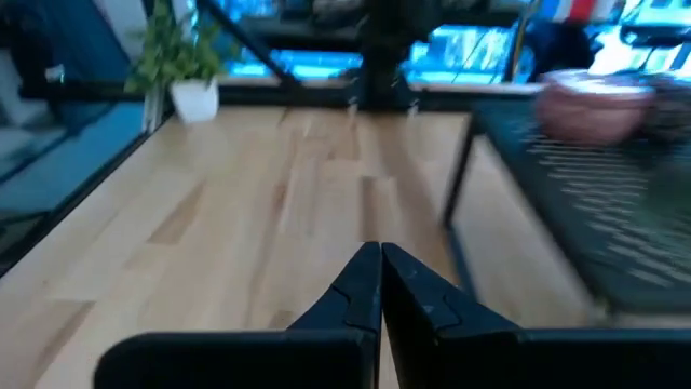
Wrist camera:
the pink holder at pixel [591, 107] broader than 0.03 m yep
What depth does the camera see the pink holder at pixel [591, 107] at? approx. 0.228 m
